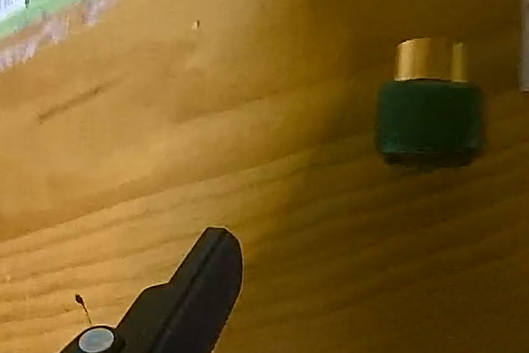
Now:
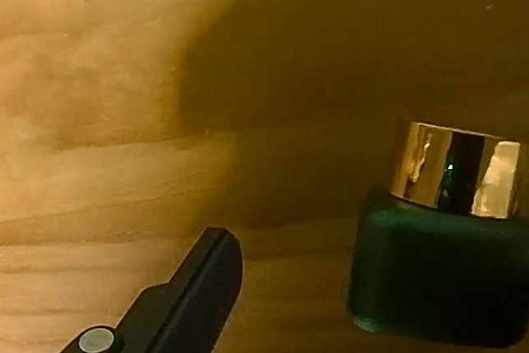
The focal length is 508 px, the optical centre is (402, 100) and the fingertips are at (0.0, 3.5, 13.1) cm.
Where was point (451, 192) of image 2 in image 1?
[426, 69]
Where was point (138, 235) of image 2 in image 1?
[241, 166]
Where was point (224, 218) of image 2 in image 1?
[297, 144]
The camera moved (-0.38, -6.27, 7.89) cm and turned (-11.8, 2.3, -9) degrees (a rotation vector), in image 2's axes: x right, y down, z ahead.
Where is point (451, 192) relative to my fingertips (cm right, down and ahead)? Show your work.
Match in image 1: (426, 69)
Lens distortion: small
Without the rotation = (426, 69) rotated by (11.8, -2.3, 9) degrees = (419, -36)
Disparity in y = -36 − 192 = -228 px
Pixels from centre = -36 − 100 = -136 px
Depth = (focal length × move down − pixels from centre × move ahead) / disparity = (508 × (-6.27) − (-136) × 7.89) / (-228) = (-3185.16 − (-1073.04)) / (-228) = -2112.12 / (-228) = 9.3 cm
Right of the camera = (x − centre x) × depth / focal length = (451 − 402) × 9.3 / 508 = 0.9 cm
Down from the camera = (y − centre y) × depth / focal length = (192 − 100) × 9.3 / 508 = 1.7 cm
From the fingertips = (right, down, depth) − fingertips = (0.9, 1.7, 9.3) − (0.0, 3.5, 13.1) = (0.9, -1.8, -3.8) cm
If I closed now, would that point be between the fingertips? no
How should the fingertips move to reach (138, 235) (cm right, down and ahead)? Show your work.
Match in image 1: (241, 166)
Lens distortion: too large to triangulate
Depth ≈ 12.2 cm
Right of the camera ≈ -7.2 cm
Down from the camera ≈ 3.7 cm
From the fingertips = (right, down, depth) − fingertips = (-7.2, 3.7, 12.2) − (0.0, 3.5, 13.1) = (-7.2, 0.2, -0.9) cm
If I closed now, would that point be between the fingertips? no
